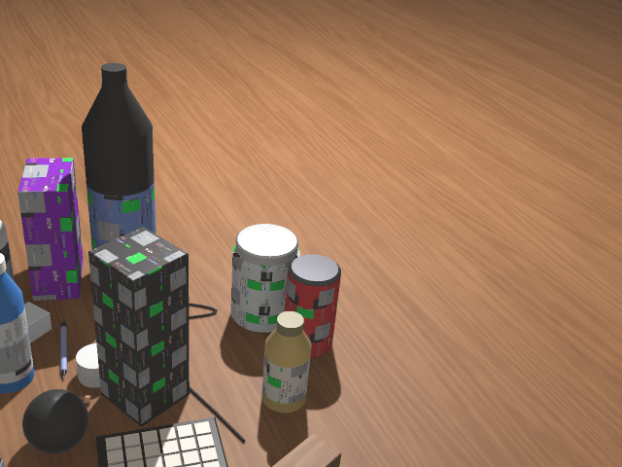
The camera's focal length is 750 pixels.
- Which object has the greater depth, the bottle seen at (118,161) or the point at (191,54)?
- the point at (191,54)
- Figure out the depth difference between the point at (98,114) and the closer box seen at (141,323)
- It's 153 mm farther away.
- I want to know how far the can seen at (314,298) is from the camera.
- About 906 mm from the camera.
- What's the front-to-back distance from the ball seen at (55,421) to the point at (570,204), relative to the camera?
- It's 611 mm farther away.
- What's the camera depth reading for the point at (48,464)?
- I'd say 788 mm.
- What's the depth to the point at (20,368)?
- I'd estimate 862 mm.
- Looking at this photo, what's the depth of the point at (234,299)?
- It's about 987 mm away.
